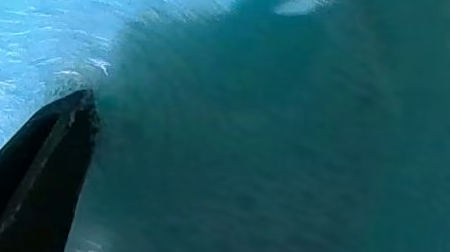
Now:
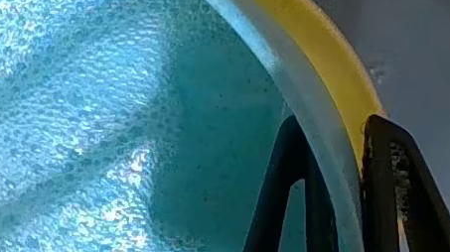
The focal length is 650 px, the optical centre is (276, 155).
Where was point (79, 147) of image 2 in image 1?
out of view
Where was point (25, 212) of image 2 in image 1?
out of view
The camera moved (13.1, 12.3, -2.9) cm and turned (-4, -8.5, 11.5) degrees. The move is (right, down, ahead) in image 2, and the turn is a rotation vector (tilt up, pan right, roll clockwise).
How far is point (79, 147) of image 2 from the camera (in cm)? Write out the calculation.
Same point in image 1: out of view, so can't triangulate
Estimated depth ≈ 19.4 cm
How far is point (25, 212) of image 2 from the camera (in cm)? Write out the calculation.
Same point in image 1: out of view, so can't triangulate
Estimated depth ≈ 20.0 cm
